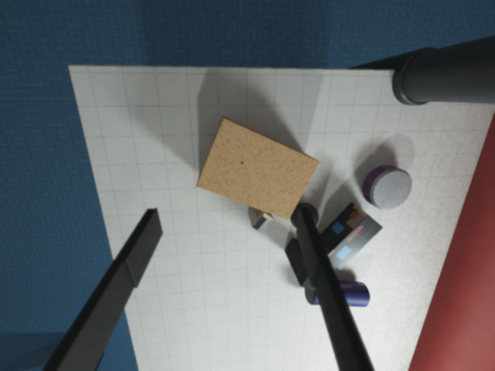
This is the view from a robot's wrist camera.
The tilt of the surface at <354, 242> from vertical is 90 degrees.
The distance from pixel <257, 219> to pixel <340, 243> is 168 mm.
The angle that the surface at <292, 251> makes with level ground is 90 degrees.
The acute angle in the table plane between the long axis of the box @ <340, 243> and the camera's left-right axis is 51 degrees.
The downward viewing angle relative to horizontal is 69 degrees.
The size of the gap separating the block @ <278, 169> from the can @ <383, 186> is 137 mm.
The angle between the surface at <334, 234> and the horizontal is 90 degrees.
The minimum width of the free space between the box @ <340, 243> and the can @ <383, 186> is 21 mm.
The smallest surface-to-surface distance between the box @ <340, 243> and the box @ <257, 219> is 135 mm.
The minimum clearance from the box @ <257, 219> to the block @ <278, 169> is 6 mm.
